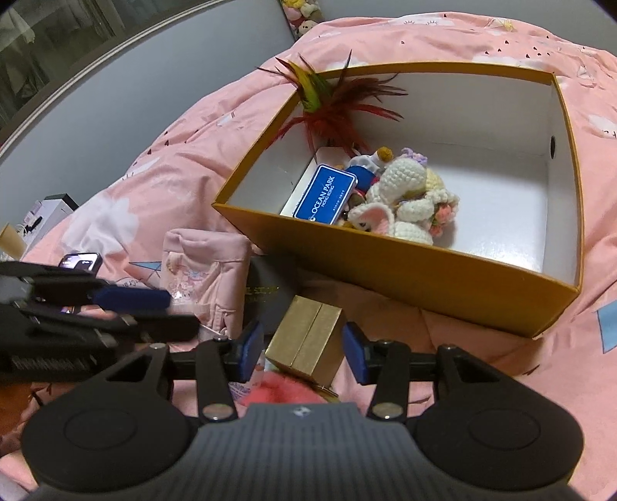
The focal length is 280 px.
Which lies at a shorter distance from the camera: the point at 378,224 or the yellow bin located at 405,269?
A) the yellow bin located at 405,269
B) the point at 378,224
A
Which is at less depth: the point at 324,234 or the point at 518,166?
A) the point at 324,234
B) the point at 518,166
A
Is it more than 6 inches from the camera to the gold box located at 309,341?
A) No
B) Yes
B
